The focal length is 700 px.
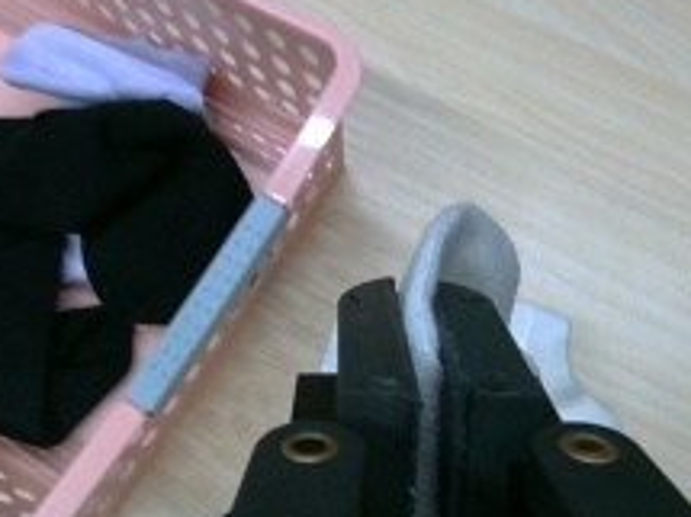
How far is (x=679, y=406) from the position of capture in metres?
0.282

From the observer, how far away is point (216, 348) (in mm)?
288

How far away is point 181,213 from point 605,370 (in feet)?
0.635

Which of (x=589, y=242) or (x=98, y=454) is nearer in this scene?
(x=98, y=454)

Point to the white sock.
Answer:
(464, 261)

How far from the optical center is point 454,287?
0.369 ft

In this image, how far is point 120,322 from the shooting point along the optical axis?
30.0 centimetres

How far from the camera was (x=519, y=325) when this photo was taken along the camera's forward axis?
279 millimetres

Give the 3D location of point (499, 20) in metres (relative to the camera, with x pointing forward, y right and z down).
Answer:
(0.346, 0.075, -0.116)

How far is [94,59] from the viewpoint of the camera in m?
0.322

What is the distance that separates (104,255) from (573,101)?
224 mm

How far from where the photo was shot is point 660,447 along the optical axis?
0.277 metres

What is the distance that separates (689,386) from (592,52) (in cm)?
16.1

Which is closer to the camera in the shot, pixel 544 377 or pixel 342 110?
pixel 342 110

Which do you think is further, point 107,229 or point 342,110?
point 107,229

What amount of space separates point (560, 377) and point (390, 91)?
0.510ft

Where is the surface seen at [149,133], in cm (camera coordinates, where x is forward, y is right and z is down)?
(30.4, -8.4, -5.4)

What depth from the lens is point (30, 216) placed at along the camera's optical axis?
29.5 centimetres
